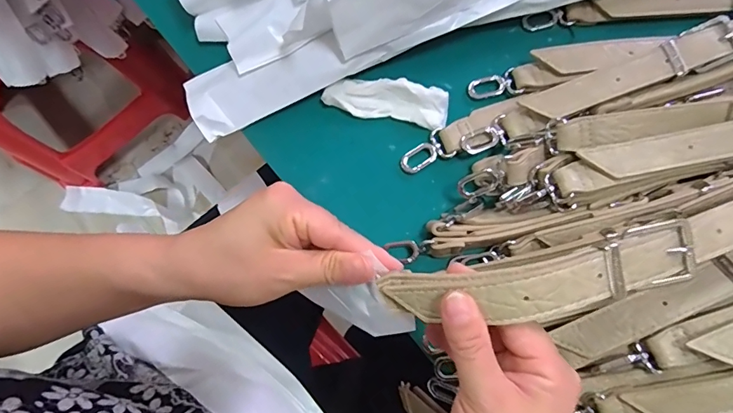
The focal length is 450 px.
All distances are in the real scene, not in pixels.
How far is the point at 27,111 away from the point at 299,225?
4.406 feet

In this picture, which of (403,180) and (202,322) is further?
(202,322)

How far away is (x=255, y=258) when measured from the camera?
243 mm

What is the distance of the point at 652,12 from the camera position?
36.3 centimetres

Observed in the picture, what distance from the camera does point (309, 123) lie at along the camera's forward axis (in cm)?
35.8

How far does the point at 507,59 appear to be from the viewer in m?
0.368

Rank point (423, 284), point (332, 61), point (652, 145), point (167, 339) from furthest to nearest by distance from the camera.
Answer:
point (167, 339), point (332, 61), point (652, 145), point (423, 284)

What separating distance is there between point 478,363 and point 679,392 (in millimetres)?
147

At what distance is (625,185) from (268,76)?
0.881 feet

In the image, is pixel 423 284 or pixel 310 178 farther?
pixel 310 178

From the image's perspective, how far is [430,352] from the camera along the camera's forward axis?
321mm

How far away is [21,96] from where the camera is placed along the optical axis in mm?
1180

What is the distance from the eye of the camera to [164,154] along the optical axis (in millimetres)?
1116

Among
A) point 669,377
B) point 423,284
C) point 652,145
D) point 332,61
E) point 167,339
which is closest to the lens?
point 423,284

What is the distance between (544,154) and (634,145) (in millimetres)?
57

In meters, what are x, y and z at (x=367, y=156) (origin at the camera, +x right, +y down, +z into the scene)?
(0.001, -0.039, 0.355)

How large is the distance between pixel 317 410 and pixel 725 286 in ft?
1.080

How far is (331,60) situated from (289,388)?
29.0 centimetres

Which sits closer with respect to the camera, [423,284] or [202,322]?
[423,284]

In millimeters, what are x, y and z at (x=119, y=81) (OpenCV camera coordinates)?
(-662, -334, 1206)

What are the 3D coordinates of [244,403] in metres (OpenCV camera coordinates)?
(-0.105, 0.169, 0.387)

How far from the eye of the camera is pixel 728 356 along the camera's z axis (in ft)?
0.849

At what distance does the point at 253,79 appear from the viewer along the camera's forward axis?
1.148 ft
